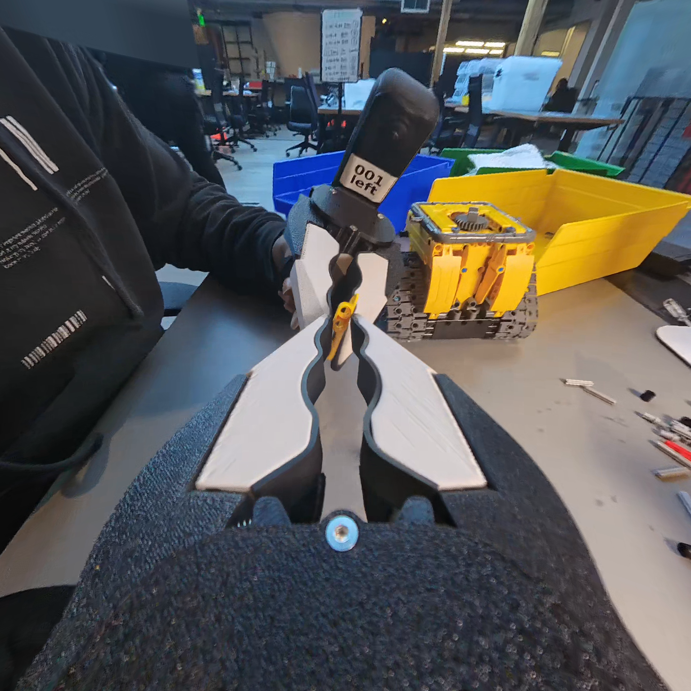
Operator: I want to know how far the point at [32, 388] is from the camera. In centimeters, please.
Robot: I'd say 18.6 centimeters.
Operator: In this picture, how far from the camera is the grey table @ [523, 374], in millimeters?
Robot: Close to 277 millimeters.
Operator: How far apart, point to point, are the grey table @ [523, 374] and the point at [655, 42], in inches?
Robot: Straight line: 248.5 inches.
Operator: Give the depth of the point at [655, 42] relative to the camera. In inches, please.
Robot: It's roughly 143.3 inches from the lens.
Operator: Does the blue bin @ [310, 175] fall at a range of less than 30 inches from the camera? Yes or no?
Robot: yes
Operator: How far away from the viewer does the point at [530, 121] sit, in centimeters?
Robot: Somewhere near 275.5 centimeters.
